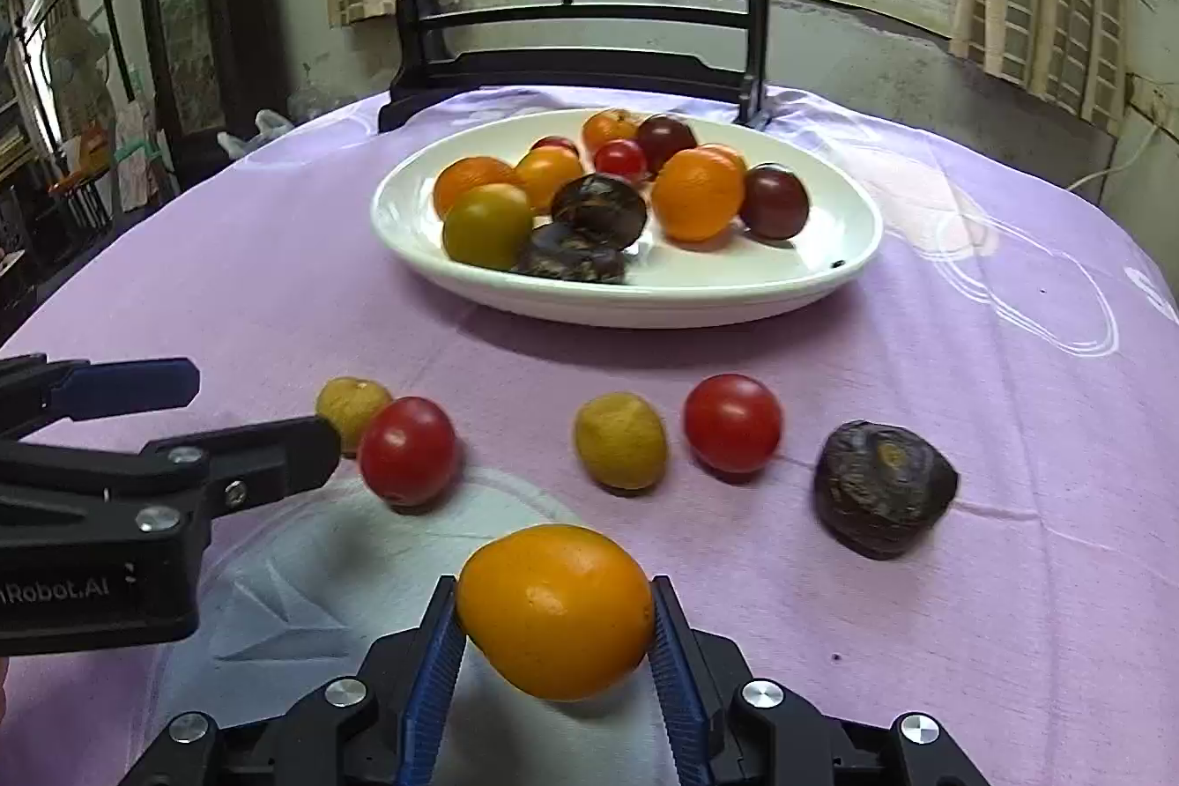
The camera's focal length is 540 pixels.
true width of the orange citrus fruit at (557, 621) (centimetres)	3.5
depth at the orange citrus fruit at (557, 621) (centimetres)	9.5
